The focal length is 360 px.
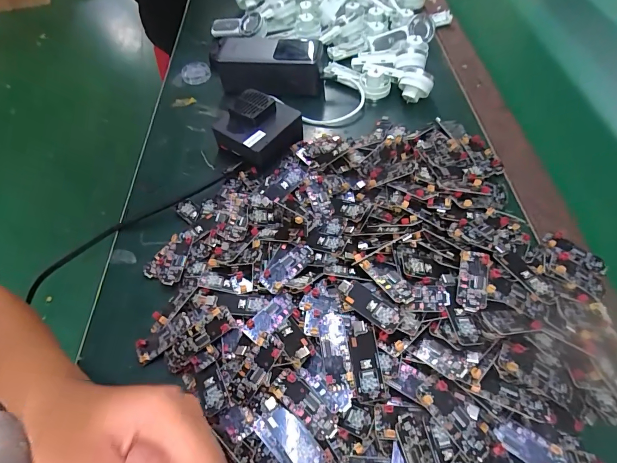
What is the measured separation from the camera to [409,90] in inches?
17.09

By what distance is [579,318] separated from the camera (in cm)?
26.4

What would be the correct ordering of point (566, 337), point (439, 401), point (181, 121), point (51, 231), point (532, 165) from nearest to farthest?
1. point (439, 401)
2. point (566, 337)
3. point (532, 165)
4. point (181, 121)
5. point (51, 231)

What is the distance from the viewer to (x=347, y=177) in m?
0.368

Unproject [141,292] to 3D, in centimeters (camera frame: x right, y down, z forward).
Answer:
(-14.8, 5.4, 31.7)

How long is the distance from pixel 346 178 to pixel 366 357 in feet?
0.613

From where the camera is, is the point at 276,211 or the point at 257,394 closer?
the point at 257,394

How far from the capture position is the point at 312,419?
23.8 cm

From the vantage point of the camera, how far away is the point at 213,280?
0.294 metres

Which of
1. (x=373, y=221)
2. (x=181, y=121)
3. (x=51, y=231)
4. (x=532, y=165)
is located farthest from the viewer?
(x=51, y=231)

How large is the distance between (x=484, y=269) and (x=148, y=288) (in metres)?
0.278

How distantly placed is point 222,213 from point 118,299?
0.391 ft

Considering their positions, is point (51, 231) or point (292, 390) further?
point (51, 231)

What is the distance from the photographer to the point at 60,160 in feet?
6.069

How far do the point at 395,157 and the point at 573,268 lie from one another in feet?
0.612

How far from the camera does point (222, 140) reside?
1.299 feet

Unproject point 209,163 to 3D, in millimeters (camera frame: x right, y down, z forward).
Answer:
(-113, -78, 406)

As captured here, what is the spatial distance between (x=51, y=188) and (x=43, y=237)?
27.2 cm

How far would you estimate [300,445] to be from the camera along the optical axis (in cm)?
23.1

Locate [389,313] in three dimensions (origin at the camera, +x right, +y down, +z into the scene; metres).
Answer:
(0.057, 0.057, 0.251)

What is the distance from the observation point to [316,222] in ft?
1.069

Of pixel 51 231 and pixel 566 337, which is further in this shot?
pixel 51 231

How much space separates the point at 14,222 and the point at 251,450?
6.001ft
